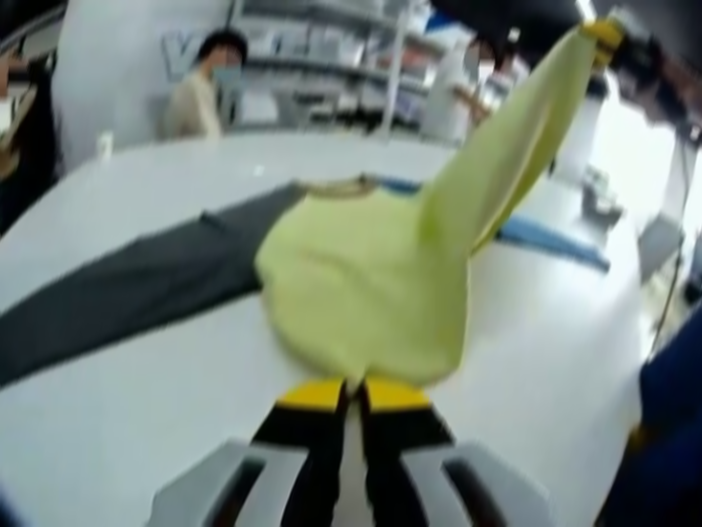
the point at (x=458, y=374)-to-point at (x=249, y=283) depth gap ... 0.039 m
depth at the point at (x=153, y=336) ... 0.133 m
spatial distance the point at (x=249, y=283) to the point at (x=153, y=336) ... 0.079 m
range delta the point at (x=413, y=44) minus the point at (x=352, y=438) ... 2.130 m
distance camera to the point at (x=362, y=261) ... 0.210 m
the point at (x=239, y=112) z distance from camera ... 1.858 m
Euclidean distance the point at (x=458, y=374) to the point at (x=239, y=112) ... 2.363 m
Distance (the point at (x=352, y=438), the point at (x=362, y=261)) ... 0.132 m
